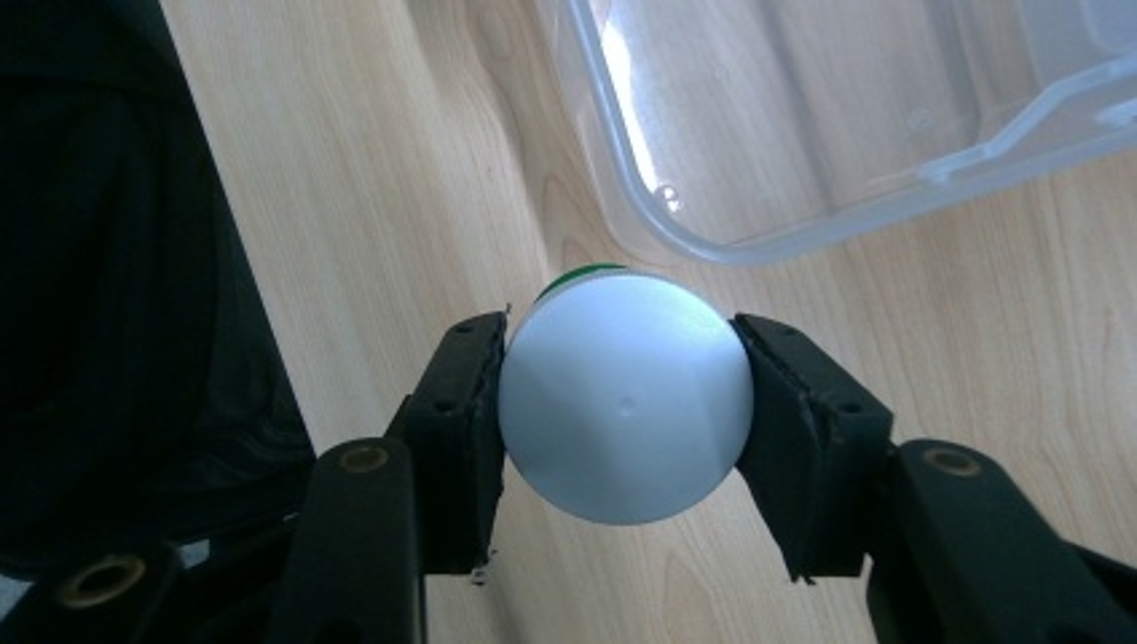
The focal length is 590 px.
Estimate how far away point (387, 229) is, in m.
0.251
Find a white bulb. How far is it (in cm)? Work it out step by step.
Location: (620, 398)
Opposite edges: (626, 269), (626, 524)
Apparent span = 524 - 269 = 255 px
True span ≈ 3.8 cm
Distance from the camera = focal length × true span / apparent span = 590 × 3.8 / 255 = 8.8 cm
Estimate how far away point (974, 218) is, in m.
0.260
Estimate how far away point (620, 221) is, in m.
0.254
